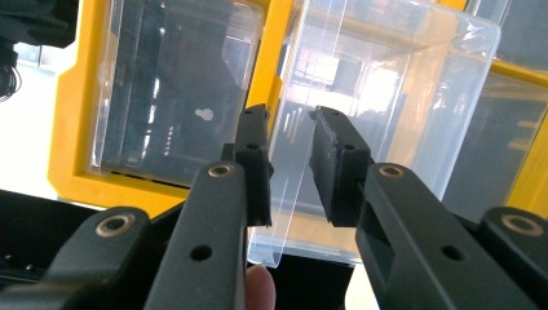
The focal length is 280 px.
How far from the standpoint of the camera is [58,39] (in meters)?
1.368

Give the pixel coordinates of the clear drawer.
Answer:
[361, 97]

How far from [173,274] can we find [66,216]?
54.38 inches

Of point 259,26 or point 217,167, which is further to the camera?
point 259,26

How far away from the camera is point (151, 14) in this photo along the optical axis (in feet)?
0.509

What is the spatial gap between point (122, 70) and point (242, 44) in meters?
0.069

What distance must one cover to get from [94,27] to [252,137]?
0.113 m

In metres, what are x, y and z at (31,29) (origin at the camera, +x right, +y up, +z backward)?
(-1.121, 0.584, -1.290)

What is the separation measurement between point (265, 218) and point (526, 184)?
0.192 meters

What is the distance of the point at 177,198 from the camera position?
163 millimetres

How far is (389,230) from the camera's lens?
0.066 m

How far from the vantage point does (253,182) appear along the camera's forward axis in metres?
0.087

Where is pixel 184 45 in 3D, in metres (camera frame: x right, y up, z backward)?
(-0.052, 0.063, -0.161)

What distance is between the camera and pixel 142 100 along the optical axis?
16.3cm

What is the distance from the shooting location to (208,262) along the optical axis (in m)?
0.052

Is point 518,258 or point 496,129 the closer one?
point 518,258

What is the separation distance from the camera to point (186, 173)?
0.173m

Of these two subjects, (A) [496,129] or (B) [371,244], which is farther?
(A) [496,129]
